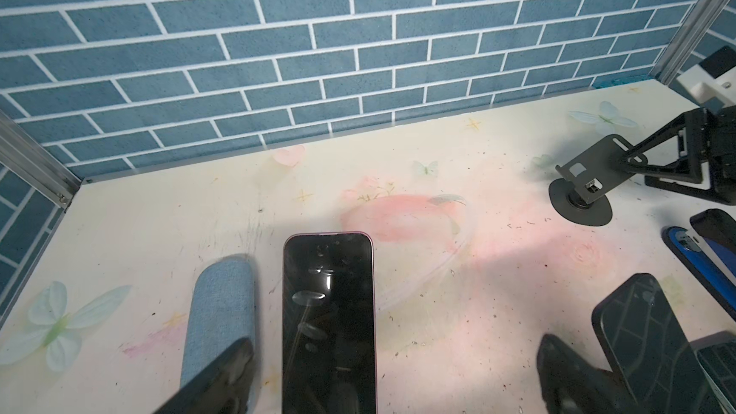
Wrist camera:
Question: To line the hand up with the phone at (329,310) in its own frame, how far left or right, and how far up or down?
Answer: Left by 4.7 cm / down by 9.3 cm.

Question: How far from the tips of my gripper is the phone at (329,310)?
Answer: About 14.2 cm.

